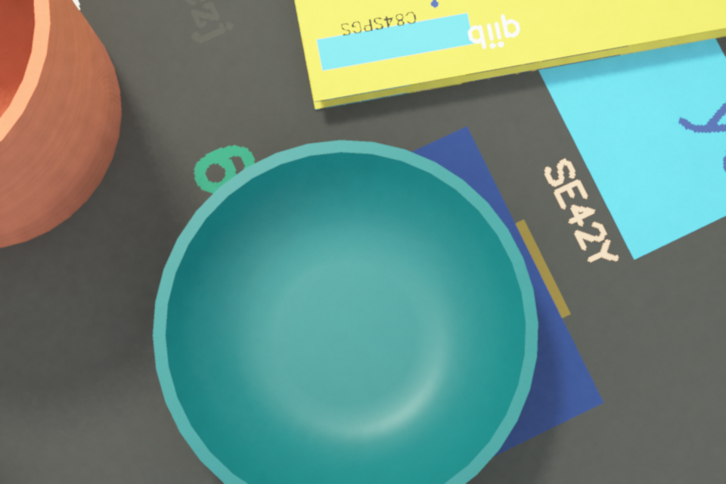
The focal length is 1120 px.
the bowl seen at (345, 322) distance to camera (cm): 29.3
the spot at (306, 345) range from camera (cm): 29.2
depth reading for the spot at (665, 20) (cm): 29.9
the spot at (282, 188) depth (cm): 28.3
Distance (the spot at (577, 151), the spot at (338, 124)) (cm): 6.5
